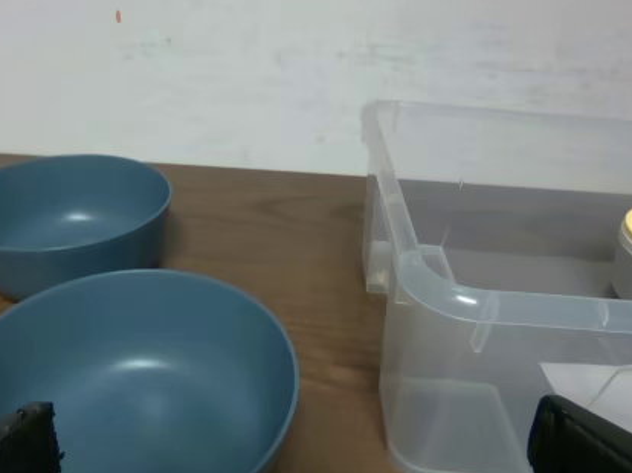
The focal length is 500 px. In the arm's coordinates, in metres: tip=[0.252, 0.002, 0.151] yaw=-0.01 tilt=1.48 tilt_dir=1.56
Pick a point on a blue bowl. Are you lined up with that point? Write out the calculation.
Blue bowl: pixel (55, 220)
Going straight down, the gripper lands: below the image
Gap right in the image ≈ -0.203 m
Gap up in the image ≈ 0.342 m
Image right, in the arm's axes = (cos(yaw), sin(yaw)) = (cos(-0.01), sin(-0.01)) = (1.000, -0.010)
Image up, in the arm's axes = (-sin(yaw), cos(yaw)) = (0.010, 1.000)
Move = gap right * image right + gap up * image up = -0.203 * (1.000, -0.010) + 0.342 * (0.010, 1.000) = (-0.200, 0.344) m
New position = tip + move = (0.252, 0.002) + (-0.200, 0.344) = (0.052, 0.346) m
Distance to move = sqrt((-0.200)^2 + 0.344^2) = 0.398 m
Lined up (within 0.02 m)? 0.398 >= 0.02, so no
